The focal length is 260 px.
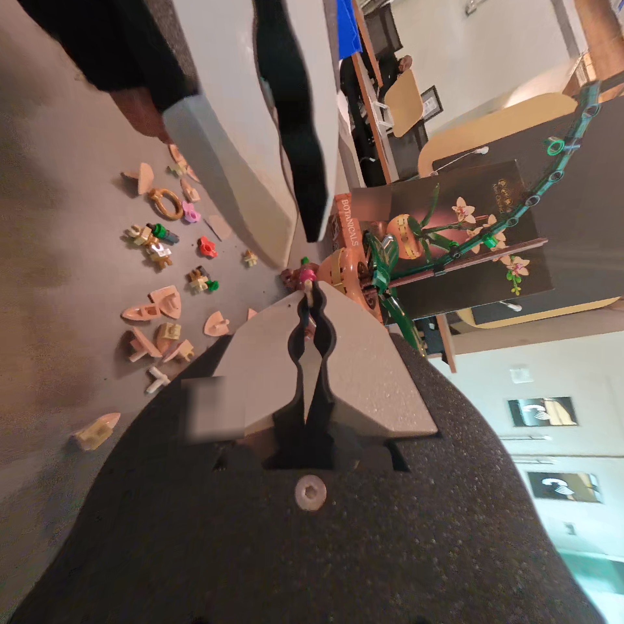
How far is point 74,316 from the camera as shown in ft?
0.366

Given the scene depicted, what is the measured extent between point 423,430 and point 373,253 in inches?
4.28

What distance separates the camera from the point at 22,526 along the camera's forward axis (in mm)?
87

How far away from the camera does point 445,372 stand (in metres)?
4.477

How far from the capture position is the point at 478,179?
0.361 meters

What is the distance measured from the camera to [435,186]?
1.183 ft

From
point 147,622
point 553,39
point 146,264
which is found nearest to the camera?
point 147,622

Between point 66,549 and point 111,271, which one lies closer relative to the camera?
point 66,549

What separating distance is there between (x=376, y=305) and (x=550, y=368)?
5.032 meters

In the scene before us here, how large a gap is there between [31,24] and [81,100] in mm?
32

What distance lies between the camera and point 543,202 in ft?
1.325

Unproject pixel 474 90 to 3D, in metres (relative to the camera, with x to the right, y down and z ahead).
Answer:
(2.446, -3.335, 3.937)

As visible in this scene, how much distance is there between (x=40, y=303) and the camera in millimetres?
103

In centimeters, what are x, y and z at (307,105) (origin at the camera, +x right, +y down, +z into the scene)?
(-0.2, -7.2, 9.1)

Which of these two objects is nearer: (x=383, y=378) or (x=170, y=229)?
(x=383, y=378)

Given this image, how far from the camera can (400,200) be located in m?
0.359

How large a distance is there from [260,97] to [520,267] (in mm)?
404
